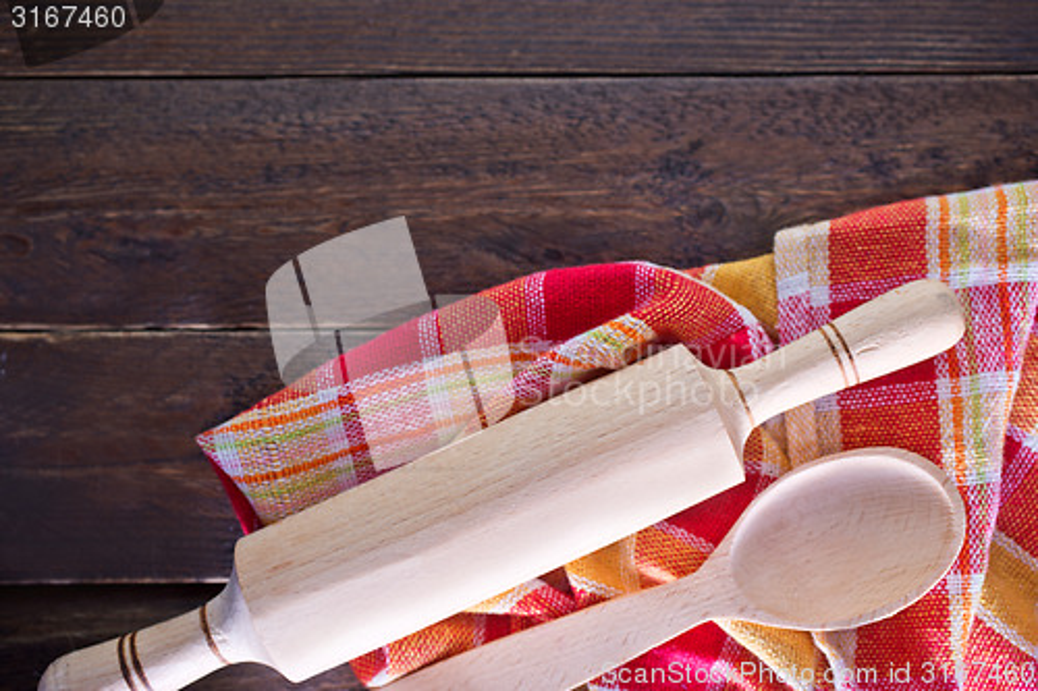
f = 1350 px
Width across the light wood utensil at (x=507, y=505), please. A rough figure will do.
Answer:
6 centimetres.
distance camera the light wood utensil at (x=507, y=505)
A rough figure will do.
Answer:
51 centimetres.
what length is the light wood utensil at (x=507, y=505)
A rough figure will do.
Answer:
38 centimetres.
